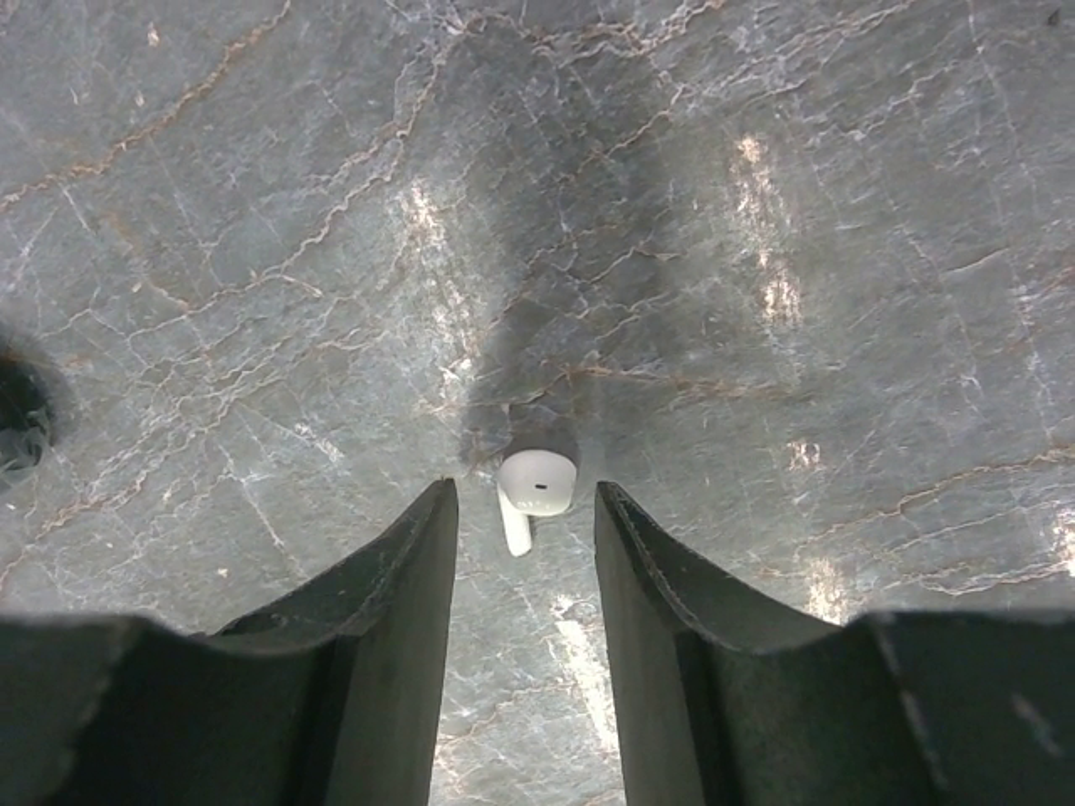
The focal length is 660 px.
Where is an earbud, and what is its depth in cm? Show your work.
Pixel: (534, 479)
Endpoints: (499, 502), (570, 502)
Span in pixels = 570 - 499 = 71 px
True span ≈ 1.8 cm
Distance from the camera = focal length × true span / span in pixels = 660 × 1.8 / 71 = 16.7 cm
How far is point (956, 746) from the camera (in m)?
0.030
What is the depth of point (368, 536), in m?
0.174
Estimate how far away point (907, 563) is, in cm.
15.9
